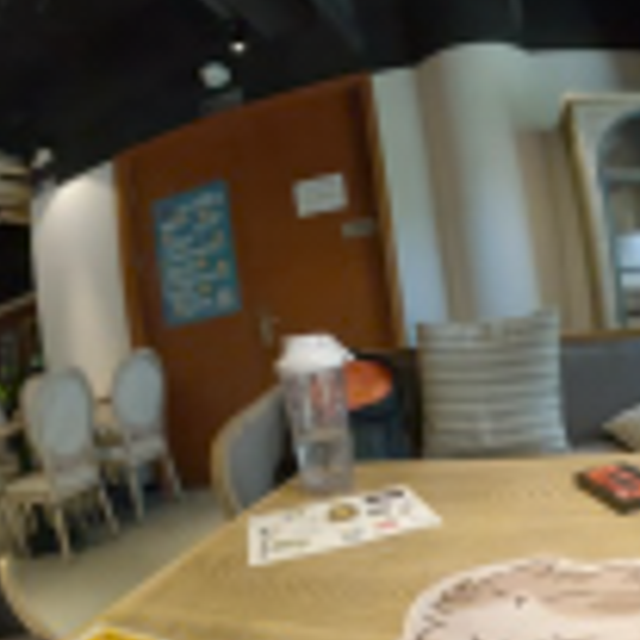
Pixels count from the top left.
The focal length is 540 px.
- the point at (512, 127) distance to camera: 9 feet
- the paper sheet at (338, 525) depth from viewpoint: 2 feet
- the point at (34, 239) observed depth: 13 feet
